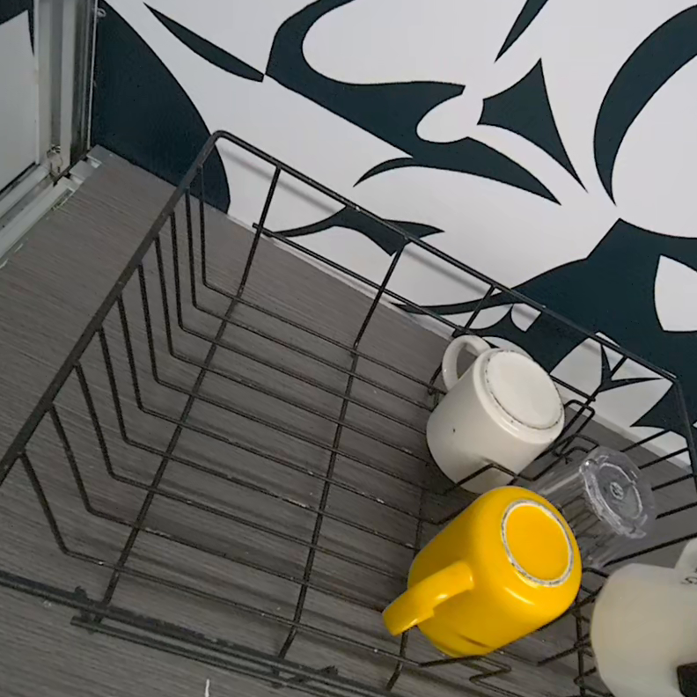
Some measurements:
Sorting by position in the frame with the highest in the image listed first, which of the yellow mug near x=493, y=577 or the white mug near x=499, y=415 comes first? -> The white mug.
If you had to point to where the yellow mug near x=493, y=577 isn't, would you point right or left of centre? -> Left.
